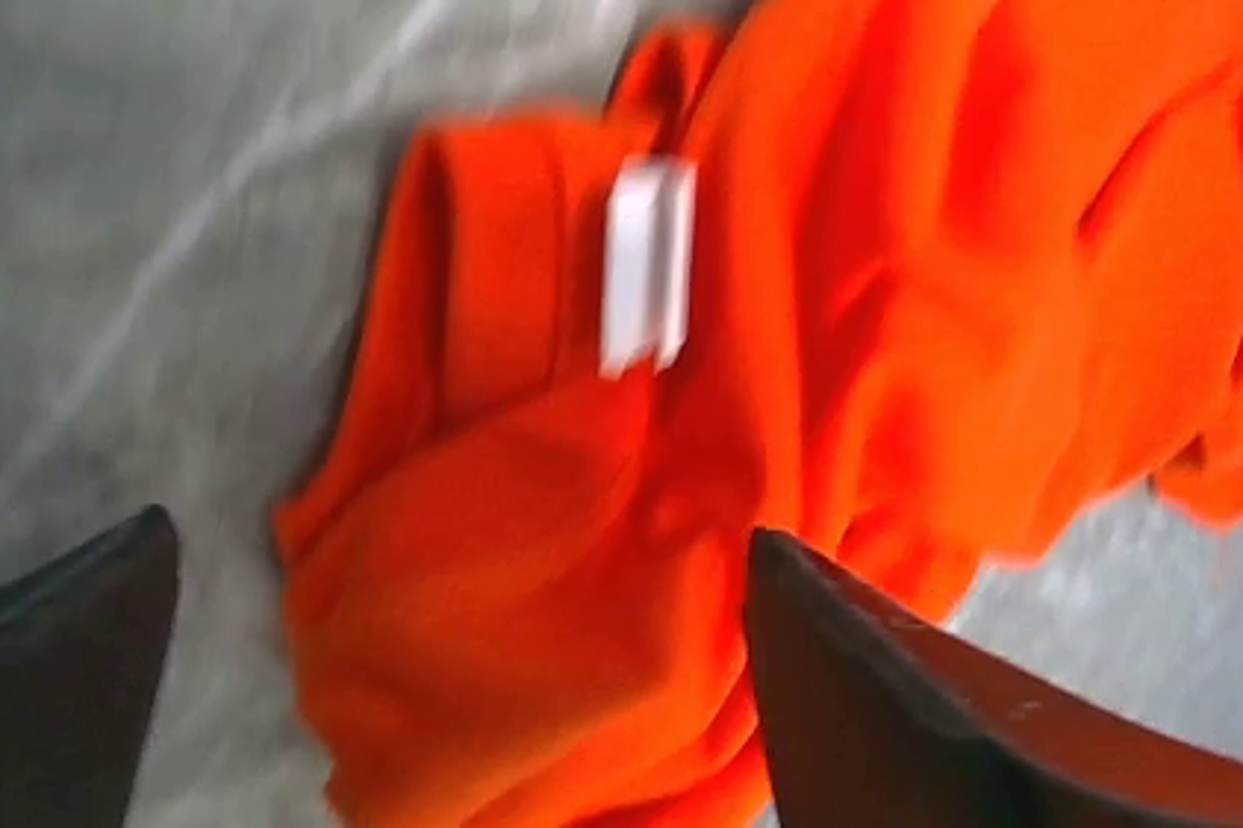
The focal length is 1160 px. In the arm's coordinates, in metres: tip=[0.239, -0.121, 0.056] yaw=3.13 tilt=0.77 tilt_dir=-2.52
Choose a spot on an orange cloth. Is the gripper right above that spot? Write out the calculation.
Orange cloth: at (1014, 184)
Going straight down, the gripper lands at: (284, 417)
Offset right in the picture: about 0.113 m
Offset up in the picture: about 0.031 m
Picture right, in the arm's axes = (cos(yaw), sin(yaw)) = (cos(3.13), sin(3.13)) = (-1.000, 0.012)
Picture up, in the arm's axes = (-sin(yaw), cos(yaw)) = (-0.012, -1.000)
Move = offset right * picture right + offset up * picture up = 0.113 * (-1.000, 0.012) + 0.031 * (-0.012, -1.000) = (-0.113, -0.030) m
Goal = tip + move = (0.239, -0.121) + (-0.113, -0.030) = (0.126, -0.151) m
Distance to move = sqrt((-0.113)^2 + (-0.030)^2) = 0.117 m
Lined up (within 0.02 m)? 0.117 >= 0.02, so no
